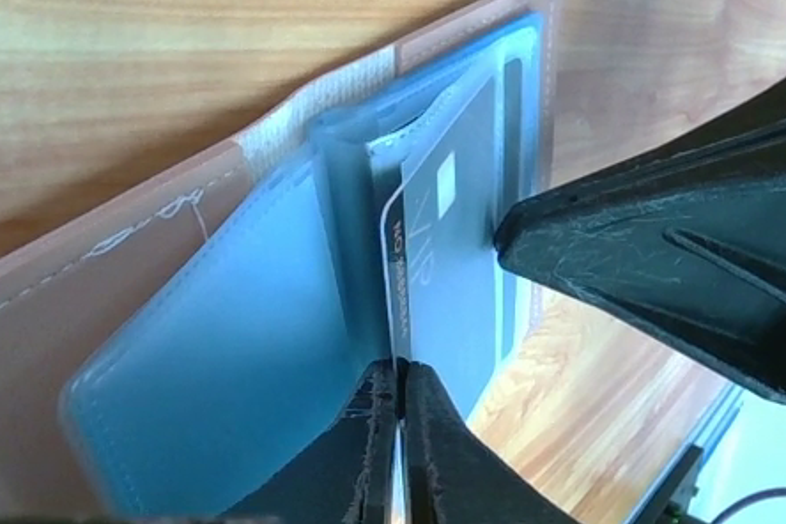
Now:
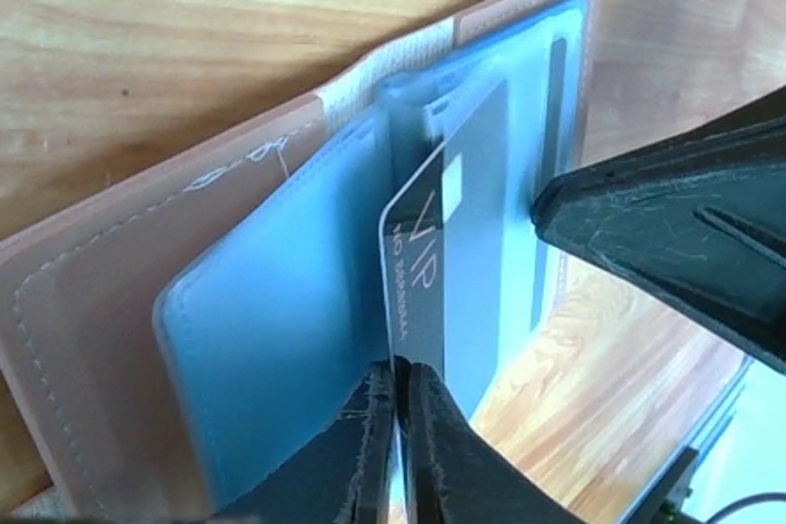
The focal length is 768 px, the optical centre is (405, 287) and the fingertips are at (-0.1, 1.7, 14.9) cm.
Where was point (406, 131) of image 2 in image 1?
[348, 169]
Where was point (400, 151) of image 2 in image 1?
[344, 189]
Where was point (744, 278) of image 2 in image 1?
[722, 300]
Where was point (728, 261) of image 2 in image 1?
[704, 283]
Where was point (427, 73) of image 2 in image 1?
[366, 106]
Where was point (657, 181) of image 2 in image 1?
[621, 205]
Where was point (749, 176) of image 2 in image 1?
[719, 196]
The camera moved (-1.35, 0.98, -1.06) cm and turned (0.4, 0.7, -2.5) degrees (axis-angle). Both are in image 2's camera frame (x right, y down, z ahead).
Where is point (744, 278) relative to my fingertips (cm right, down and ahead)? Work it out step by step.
In image 1: (722, 300)
Lens distortion: small
With the camera's turn undone = (722, 300) rotated by (-0.4, -0.7, 2.5) degrees = (710, 319)
Disparity in y = 319 - 278 = 41 px
Pixels from centre = 319 - 287 = 32 px
Depth = (focal length · move down - pixels from centre · move ahead) / disparity = (768 · 0.98 - 32 · (-1.06)) / 41 = (752.64 - (-33.92)) / 41 = 786.56 / 41 = 19.2 cm
Right of the camera = (x - centre x) · depth / focal length = (744 - 405) · 19.2 / 768 = 8.5 cm
Down from the camera = (y - centre y) · depth / focal length = (278 - 287) · 19.2 / 768 = -0.2 cm
Offset = (right, down, depth) - fingertips = (8.5, -0.2, 19.2) - (-0.1, 1.7, 14.9) = (8.6, -1.9, 4.3) cm
Between the fingers? no
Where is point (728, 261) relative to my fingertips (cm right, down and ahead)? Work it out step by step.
In image 1: (704, 283)
Lens distortion: small
With the camera's turn undone = (704, 283) rotated by (-0.4, -0.7, 2.5) degrees = (693, 301)
Disparity in y = 301 - 261 = 40 px
Pixels from centre = 301 - 287 = 14 px
Depth = (focal length · move down - pixels from centre · move ahead) / disparity = (768 · 0.98 - 14 · (-1.06)) / 40 = (752.64 - (-14.84)) / 40 = 767.48 / 40 = 19.2 cm
Right of the camera = (x - centre x) · depth / focal length = (728 - 405) · 19.2 / 768 = 8.1 cm
Down from the camera = (y - centre y) · depth / focal length = (261 - 287) · 19.2 / 768 = -0.7 cm
Offset = (right, down, depth) - fingertips = (8.1, -0.7, 19.2) - (-0.1, 1.7, 14.9) = (8.2, -2.4, 4.3) cm
Between the fingers? no
